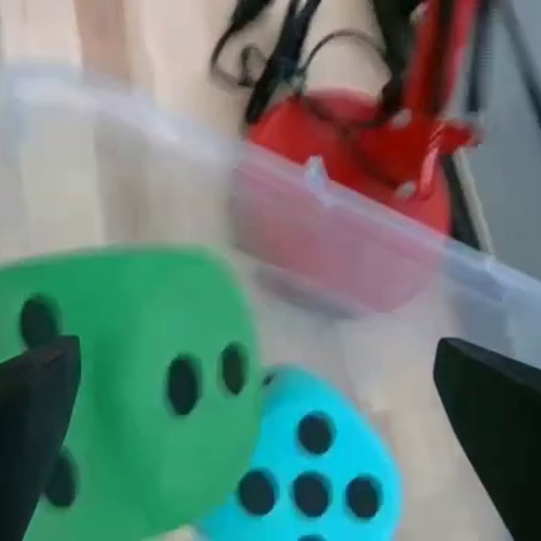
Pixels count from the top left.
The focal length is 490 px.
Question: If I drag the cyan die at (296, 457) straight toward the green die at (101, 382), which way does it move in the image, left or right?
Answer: left

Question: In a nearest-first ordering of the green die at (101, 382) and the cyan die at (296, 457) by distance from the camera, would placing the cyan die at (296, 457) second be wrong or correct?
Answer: correct

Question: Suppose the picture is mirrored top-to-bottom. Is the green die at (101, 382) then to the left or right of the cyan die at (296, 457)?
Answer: left

